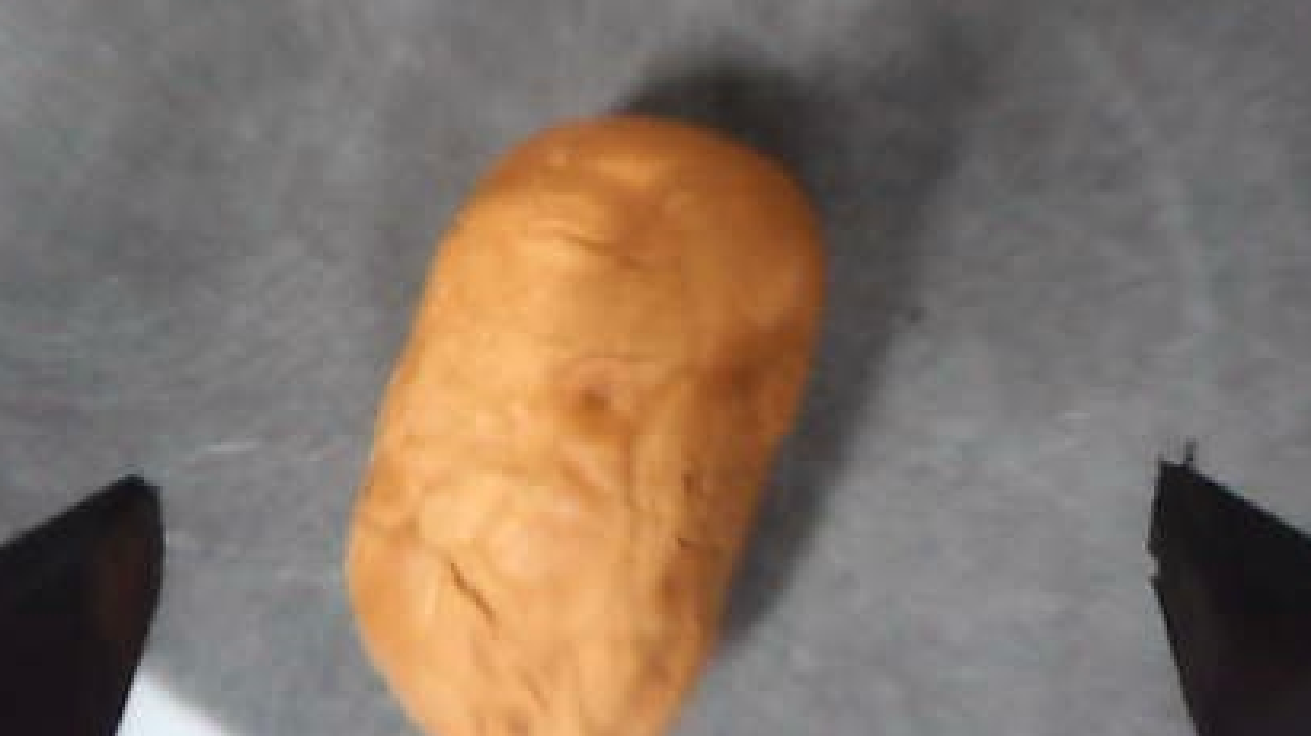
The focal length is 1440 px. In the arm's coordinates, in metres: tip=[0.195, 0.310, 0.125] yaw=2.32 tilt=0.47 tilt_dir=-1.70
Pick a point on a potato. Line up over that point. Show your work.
Potato: pixel (589, 404)
Going straight down, the gripper lands at: (851, 370)
Gap right in the picture ~ -0.023 m
Gap up in the picture ~ 0.001 m
Picture right, in the arm's axes = (cos(yaw), sin(yaw)) = (cos(2.32), sin(2.32)) = (-0.681, 0.732)
Picture up, in the arm's axes = (-sin(yaw), cos(yaw)) = (-0.732, -0.681)
Move = gap right * picture right + gap up * picture up = -0.023 * (-0.681, 0.732) + 0.001 * (-0.732, -0.681) = (0.015, -0.018) m
Goal = tip + move = (0.195, 0.310) + (0.015, -0.018) = (0.210, 0.292) m
Distance to move = sqrt(0.015**2 + (-0.018)**2) = 0.023 m
Lined up to begin with (within 0.02 m)? 0.023 >= 0.02, so no
